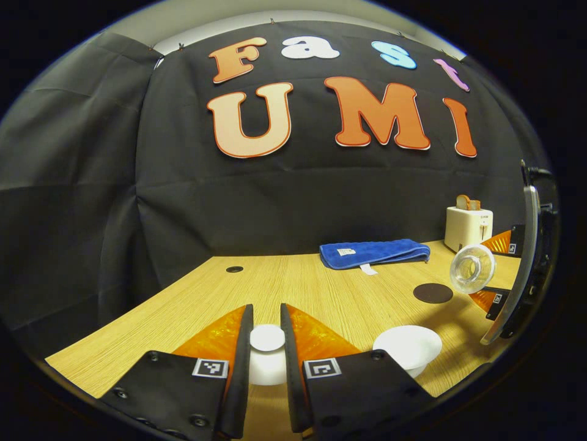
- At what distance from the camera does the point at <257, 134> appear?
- 59.2 centimetres
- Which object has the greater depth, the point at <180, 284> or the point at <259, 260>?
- the point at <259, 260>
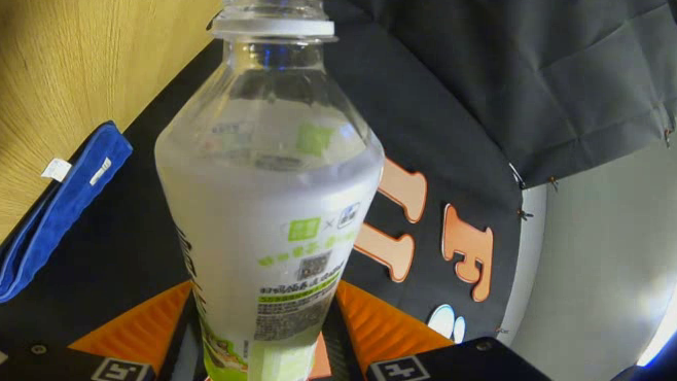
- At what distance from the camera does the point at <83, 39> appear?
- 16.7 centimetres
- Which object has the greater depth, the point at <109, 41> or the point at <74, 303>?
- the point at <74, 303>
